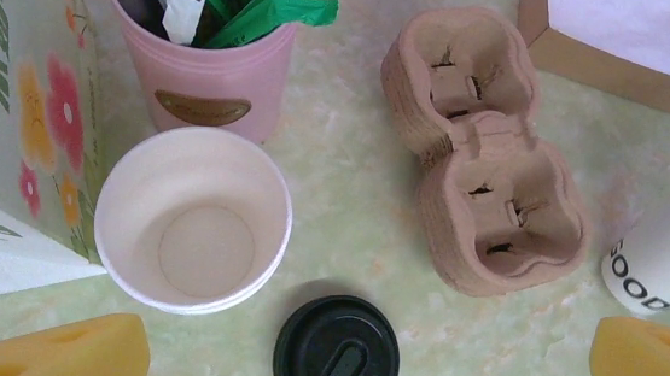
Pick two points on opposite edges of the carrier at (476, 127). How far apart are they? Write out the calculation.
Physical size ~ 21.2 cm
Edges: (442, 9), (524, 288)
Size in pixels = sqrt((524 - 442)**2 + (288 - 9)**2) = 291 px
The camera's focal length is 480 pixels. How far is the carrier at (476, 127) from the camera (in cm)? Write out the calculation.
Distance from the camera = focal length * physical size / size in pixels = 480 * 21.2 / 291 = 35.0 cm
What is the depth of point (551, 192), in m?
0.344
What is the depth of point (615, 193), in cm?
46.7
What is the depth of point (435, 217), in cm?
32.9
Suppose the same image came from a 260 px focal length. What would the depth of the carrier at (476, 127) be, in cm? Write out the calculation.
Distance from the camera = focal length * physical size / size in pixels = 260 * 21.2 / 291 = 18.9 cm
